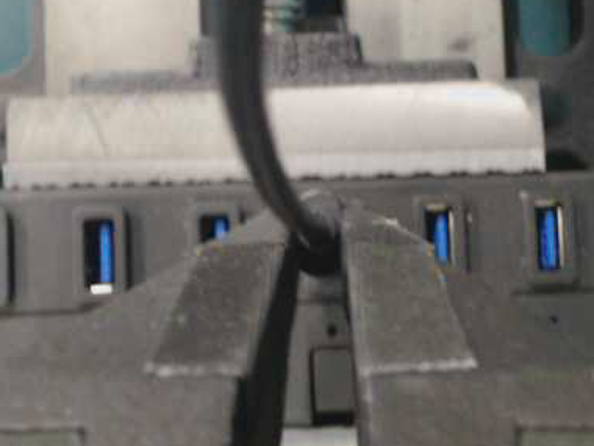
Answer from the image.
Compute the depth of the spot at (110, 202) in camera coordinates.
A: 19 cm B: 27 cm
A
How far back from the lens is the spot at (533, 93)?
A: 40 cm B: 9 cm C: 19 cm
C
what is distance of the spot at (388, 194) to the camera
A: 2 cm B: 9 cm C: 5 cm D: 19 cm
D
